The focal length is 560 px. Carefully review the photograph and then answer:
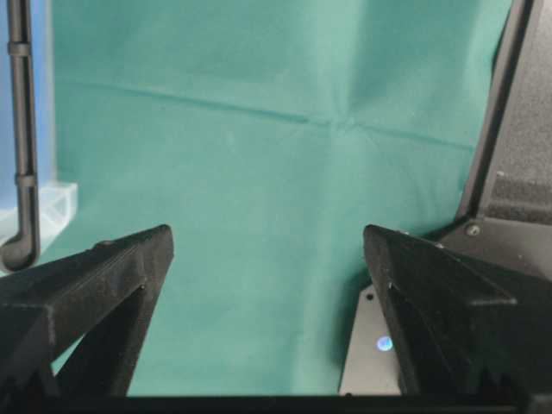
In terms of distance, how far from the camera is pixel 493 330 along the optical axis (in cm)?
8.7

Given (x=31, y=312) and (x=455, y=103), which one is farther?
(x=455, y=103)

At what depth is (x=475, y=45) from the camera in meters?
0.339

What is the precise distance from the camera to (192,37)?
33.9cm

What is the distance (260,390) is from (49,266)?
330 millimetres

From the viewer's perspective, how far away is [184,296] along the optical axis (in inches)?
15.49

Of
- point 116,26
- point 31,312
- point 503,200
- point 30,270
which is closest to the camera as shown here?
point 31,312

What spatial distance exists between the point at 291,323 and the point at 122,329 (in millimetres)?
282

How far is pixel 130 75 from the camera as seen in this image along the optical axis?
345 mm

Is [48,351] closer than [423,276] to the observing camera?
Yes

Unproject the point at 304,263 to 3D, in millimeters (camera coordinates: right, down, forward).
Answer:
(22, 33, 385)

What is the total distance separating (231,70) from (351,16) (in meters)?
0.079

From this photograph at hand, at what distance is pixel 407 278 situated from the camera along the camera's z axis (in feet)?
0.422

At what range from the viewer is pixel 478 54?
0.340 meters

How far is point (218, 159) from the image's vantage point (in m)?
0.362

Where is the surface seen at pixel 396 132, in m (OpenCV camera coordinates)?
(0.078, -0.053, 0.356)

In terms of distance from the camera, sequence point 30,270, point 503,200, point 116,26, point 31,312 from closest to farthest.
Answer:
point 31,312 → point 30,270 → point 116,26 → point 503,200

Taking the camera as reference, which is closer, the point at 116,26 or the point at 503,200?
the point at 116,26

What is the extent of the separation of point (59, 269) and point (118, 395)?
3.2 centimetres

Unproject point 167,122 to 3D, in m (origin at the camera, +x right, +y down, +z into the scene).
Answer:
(-0.067, -0.059, 0.354)

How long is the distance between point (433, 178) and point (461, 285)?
0.906 feet

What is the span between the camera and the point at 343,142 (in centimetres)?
35.9

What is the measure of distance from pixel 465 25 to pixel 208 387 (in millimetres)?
304
